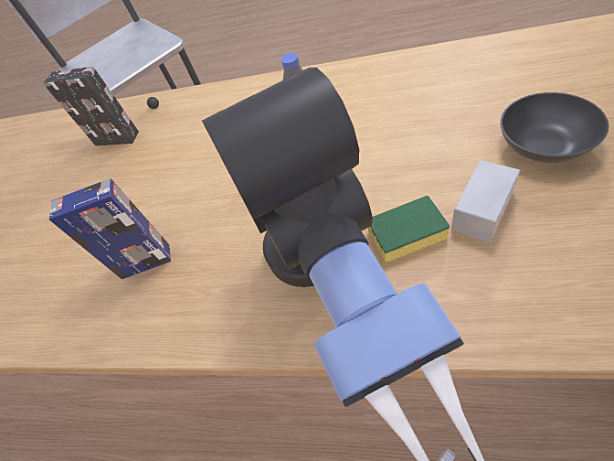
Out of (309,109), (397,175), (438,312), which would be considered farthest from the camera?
(397,175)

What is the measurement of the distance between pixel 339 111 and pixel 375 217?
11.65 inches

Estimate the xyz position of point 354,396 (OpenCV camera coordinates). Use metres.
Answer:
(0.043, 0.155, 0.372)

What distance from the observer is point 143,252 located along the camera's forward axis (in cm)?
63.3

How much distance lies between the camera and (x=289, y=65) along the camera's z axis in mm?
694

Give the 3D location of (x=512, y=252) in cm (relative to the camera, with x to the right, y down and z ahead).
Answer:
(28.2, 3.1, 55.9)

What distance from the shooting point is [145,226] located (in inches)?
24.16

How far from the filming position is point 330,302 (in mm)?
393

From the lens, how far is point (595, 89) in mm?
698

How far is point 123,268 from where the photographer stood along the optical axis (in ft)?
2.124

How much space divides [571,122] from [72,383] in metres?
1.547

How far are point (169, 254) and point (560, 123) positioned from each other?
68.0 centimetres

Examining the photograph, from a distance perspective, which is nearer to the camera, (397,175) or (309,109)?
(309,109)

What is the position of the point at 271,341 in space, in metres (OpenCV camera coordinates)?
(-0.050, 0.155, 0.553)

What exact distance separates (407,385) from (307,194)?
0.914 metres

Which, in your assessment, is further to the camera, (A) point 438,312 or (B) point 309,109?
(A) point 438,312

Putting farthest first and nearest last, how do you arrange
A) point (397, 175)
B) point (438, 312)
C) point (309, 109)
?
point (397, 175), point (438, 312), point (309, 109)

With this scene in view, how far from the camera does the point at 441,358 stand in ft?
1.188

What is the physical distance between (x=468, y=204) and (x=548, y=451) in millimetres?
785

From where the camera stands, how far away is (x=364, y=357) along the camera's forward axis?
364 mm

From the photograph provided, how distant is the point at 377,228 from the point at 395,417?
28.7cm

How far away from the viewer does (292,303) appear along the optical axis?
58.1 centimetres
